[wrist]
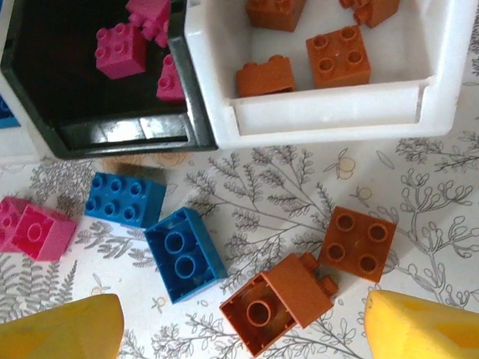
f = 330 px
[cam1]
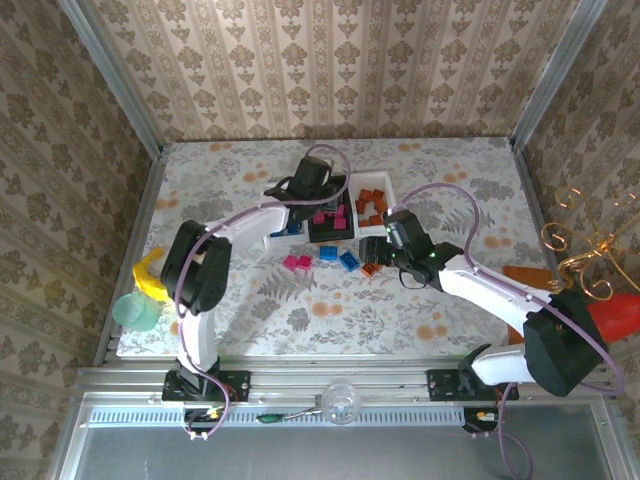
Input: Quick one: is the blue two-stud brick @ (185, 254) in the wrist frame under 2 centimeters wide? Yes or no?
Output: No.
